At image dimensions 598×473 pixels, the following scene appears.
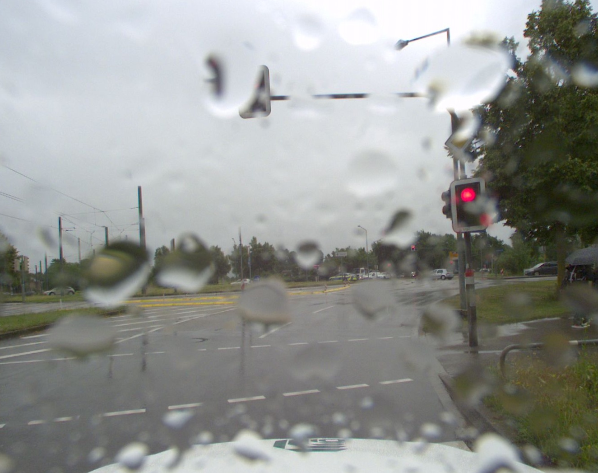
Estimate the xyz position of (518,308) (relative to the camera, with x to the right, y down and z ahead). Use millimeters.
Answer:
(7434, 2442, 14565)

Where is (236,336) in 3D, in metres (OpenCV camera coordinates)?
(-2.95, 4.74, 20.44)

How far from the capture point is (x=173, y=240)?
32.3 meters

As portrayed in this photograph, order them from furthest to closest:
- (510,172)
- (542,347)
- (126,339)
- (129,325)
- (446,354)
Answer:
(510,172) > (129,325) > (126,339) > (446,354) > (542,347)

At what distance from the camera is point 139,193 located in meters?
35.4

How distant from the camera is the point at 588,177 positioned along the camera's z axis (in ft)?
46.5

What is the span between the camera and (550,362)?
4.94 m

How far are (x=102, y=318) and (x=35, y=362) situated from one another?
824 centimetres

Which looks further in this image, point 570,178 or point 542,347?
point 570,178

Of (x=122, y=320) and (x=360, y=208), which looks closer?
(x=122, y=320)

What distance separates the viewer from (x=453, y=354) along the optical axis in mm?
7590

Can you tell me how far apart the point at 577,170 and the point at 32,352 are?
51.8 ft

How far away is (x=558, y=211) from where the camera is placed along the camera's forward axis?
17520mm

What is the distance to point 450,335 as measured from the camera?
33.4 feet

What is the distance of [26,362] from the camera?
777cm

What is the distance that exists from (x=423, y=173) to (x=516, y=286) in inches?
854

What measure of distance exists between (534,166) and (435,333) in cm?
883

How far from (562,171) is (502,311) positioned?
15.9 ft

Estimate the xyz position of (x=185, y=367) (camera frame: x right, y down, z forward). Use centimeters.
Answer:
(-187, 214, 708)

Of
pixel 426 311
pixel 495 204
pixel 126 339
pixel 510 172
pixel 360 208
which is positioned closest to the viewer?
pixel 126 339

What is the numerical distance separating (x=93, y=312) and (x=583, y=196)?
1787 centimetres

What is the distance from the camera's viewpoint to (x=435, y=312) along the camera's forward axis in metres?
13.5

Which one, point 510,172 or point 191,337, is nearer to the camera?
point 191,337
